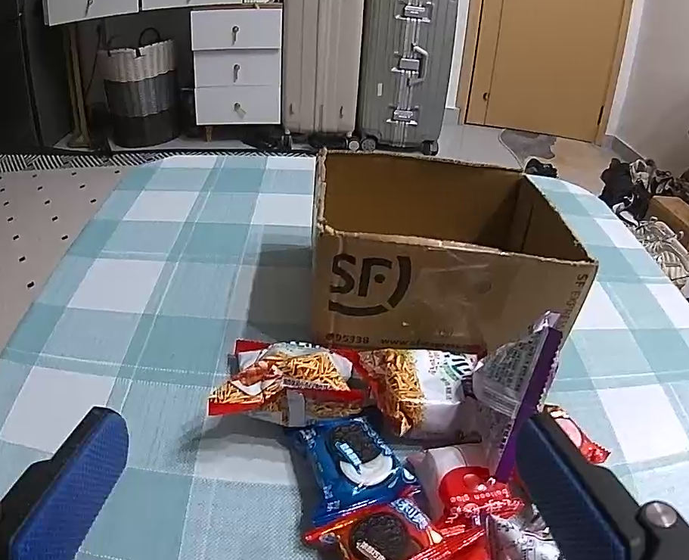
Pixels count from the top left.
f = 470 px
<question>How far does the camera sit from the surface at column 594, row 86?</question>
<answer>I'd say 2.181 meters.</answer>
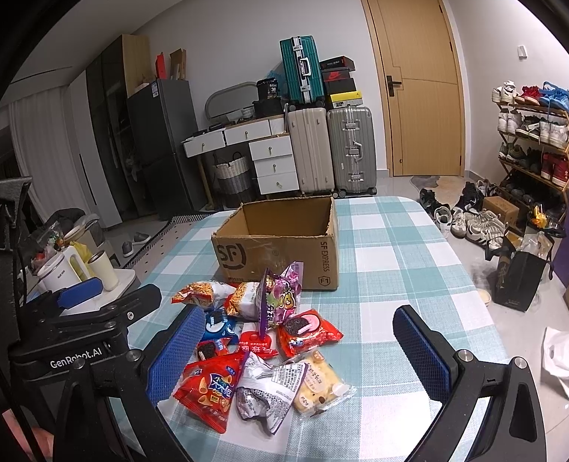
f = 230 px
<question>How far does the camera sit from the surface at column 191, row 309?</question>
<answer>I'd say 0.098 meters.</answer>
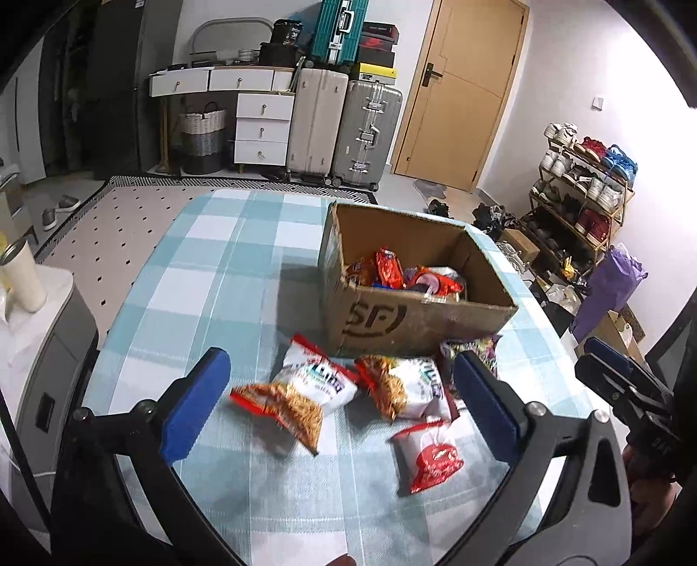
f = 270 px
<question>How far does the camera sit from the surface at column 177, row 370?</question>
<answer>I'd say 0.222 meters.</answer>
